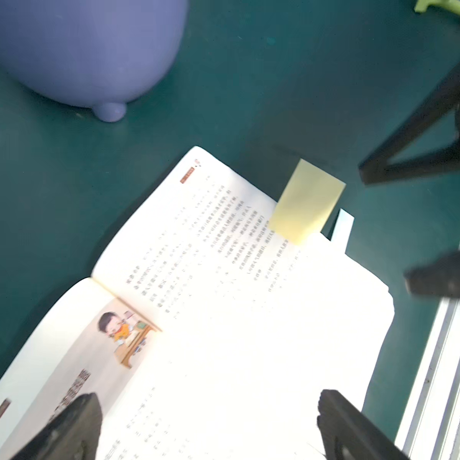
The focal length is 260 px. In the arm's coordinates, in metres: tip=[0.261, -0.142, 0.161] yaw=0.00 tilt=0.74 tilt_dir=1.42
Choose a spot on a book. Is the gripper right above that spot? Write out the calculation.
Book: pixel (216, 321)
Where the gripper would land: (191, 343)
Error right in the image ≈ 0.023 m
Error up in the image ≈ 0.016 m
Image right, in the arm's axes = (cos(yaw), sin(yaw)) = (cos(0.00), sin(0.00)) = (1.000, 0.000)
Image up, in the arm's axes = (-sin(yaw), cos(yaw)) = (0.000, 1.000)
Move = error right × image right + error up × image up = 0.023 × (1.000, 0.000) + 0.016 × (0.000, 1.000) = (0.023, 0.016) m
Goal = tip + move = (0.261, -0.142) + (0.023, 0.016) = (0.284, -0.126) m
Distance to move = √(0.023² + 0.016²) = 0.028 m
Lined up (within 0.02 m)? 0.028 ≥ 0.02, so no
